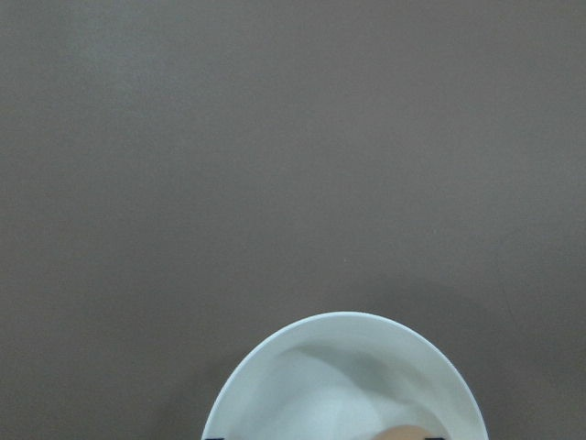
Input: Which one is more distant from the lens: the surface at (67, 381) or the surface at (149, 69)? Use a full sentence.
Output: Of the surface at (67, 381) and the surface at (149, 69), the one with the larger depth is the surface at (149, 69).
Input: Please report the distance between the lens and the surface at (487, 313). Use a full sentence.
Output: The depth at the surface at (487, 313) is 23.6 centimeters.
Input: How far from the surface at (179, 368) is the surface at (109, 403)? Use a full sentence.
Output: The 3D distance between the surface at (109, 403) and the surface at (179, 368) comes to 3.3 centimeters.
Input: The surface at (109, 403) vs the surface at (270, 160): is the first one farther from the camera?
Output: no
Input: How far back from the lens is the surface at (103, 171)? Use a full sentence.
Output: The camera sees the surface at (103, 171) at a depth of 22.4 centimeters.
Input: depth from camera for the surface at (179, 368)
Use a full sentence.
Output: From where the picture was taken, the surface at (179, 368) is about 20.3 centimeters away.
